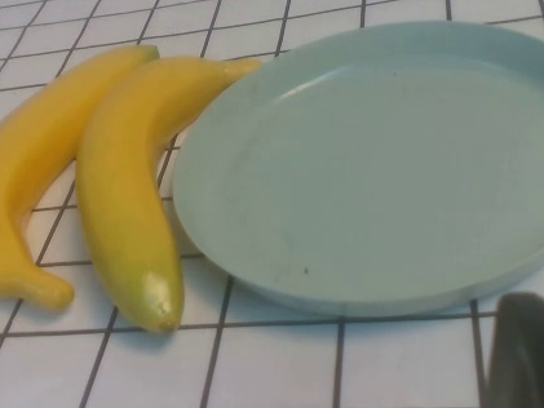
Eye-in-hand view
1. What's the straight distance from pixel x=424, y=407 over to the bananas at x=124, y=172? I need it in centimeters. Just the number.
15.4
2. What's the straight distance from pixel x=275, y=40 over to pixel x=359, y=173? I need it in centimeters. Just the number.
14.8
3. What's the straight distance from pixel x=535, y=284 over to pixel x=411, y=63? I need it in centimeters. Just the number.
14.9
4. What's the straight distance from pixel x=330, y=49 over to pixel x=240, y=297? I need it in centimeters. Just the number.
15.1
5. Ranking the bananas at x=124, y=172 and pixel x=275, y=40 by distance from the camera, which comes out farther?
pixel x=275, y=40
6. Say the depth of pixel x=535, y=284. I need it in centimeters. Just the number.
26.7
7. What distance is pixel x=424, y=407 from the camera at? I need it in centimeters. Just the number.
24.7
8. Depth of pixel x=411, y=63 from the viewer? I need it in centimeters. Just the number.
38.0
